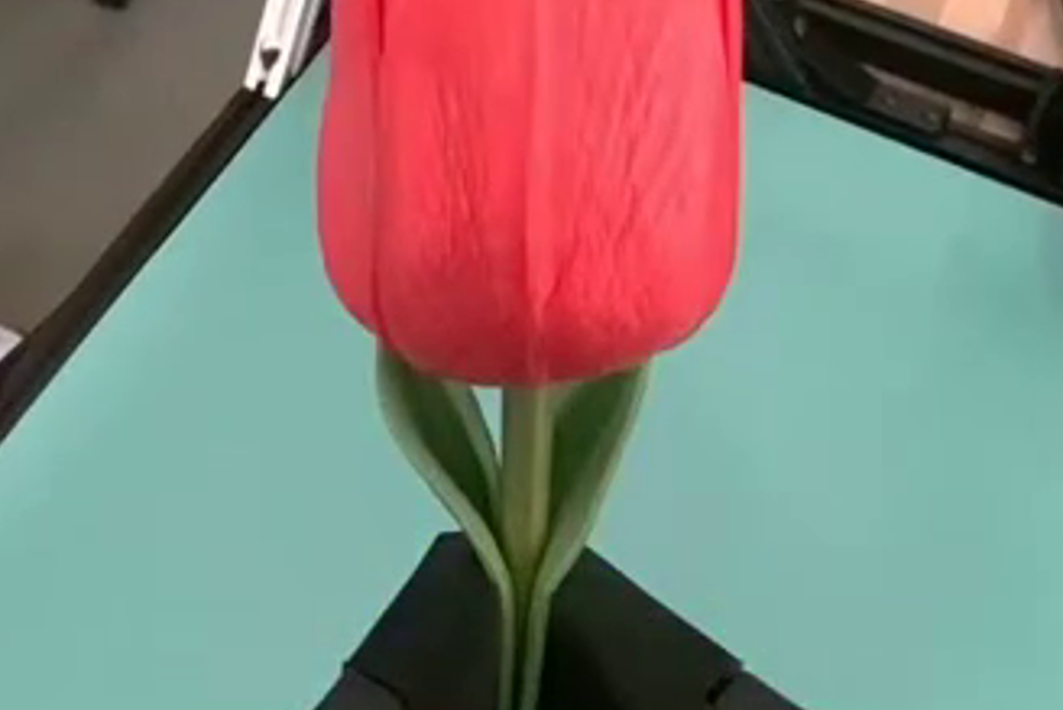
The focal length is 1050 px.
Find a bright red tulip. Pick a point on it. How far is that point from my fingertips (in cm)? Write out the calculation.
Where the fingertips would meet: pixel (537, 582), depth ≈ 10.9 cm
Bright red tulip: pixel (533, 43), depth ≈ 7.8 cm
Ahead = object depth - fingertip depth = 7.8 - 10.9 = -3.1 cm
Right of the fingertips ≈ -0.3 cm
Down from the fingertips ≈ -4.5 cm
Distance = √(ahead² + right² + down²) = √((-3.1)² + (-0.3)² + (-4.5)²) = 5.5 cm
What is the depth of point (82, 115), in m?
1.627
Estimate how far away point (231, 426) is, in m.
0.443
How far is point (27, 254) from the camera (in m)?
1.506
